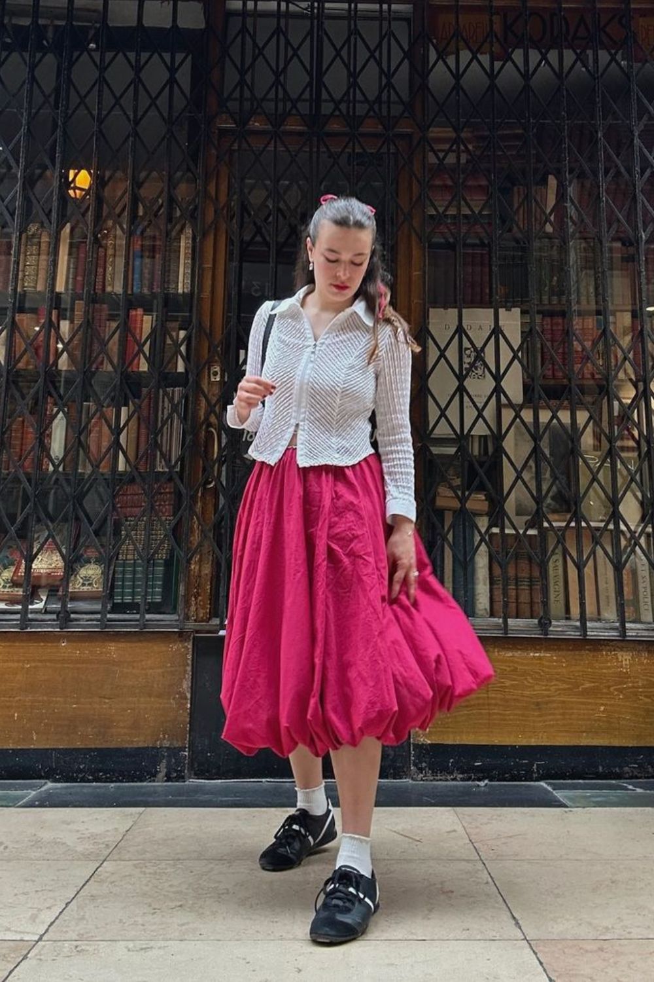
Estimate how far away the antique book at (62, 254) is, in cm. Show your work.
Opposite edges: (66, 224), (60, 292)
Physical size: about 36.7 cm
Apparent size = sqrt((66 - 60)^2 + (292 - 224)^2) = 68 px
Focal length: about 690 px
Distance = focal length * physical size / apparent size = 690 * 36.7 / 68 = 372.4 cm
